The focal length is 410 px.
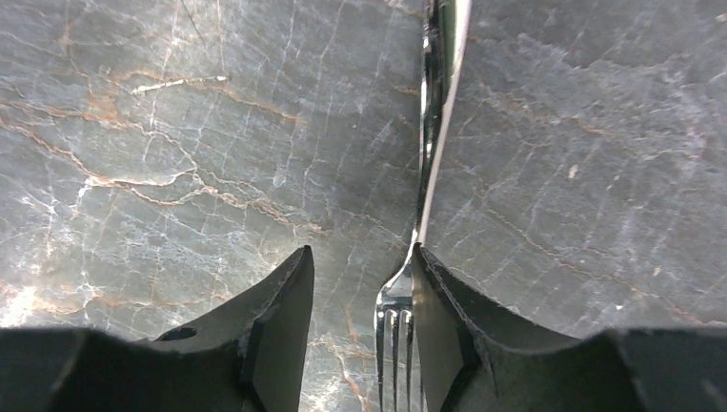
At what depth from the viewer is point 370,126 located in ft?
0.51

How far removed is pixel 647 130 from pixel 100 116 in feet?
0.69

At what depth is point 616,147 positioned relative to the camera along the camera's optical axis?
6.57 inches

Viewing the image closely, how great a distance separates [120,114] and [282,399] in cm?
11.6

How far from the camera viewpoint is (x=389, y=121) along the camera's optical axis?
15.5 cm

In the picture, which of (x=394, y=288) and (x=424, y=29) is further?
(x=394, y=288)

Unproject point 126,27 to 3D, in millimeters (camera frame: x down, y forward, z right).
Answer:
(-59, 136, -78)

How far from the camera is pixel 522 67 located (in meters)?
0.15

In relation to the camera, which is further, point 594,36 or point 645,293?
point 645,293

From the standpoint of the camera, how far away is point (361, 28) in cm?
14.2

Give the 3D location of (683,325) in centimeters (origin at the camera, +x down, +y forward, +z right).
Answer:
(6.1, 20.7, 16.4)

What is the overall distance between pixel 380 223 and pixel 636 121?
110 mm

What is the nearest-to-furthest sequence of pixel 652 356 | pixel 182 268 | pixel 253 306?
pixel 652 356, pixel 253 306, pixel 182 268

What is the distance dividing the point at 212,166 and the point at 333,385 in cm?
12.1

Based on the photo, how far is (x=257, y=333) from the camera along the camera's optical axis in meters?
0.07

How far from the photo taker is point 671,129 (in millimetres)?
166

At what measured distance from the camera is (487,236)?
0.582 feet

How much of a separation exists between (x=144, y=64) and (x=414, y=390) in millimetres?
187

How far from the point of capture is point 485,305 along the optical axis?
92 mm

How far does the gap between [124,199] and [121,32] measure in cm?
6.0

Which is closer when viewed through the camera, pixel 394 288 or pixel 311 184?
pixel 311 184

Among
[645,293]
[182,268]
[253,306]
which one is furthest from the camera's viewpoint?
[645,293]

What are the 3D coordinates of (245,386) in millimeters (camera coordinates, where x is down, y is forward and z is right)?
(27, 62, -18)
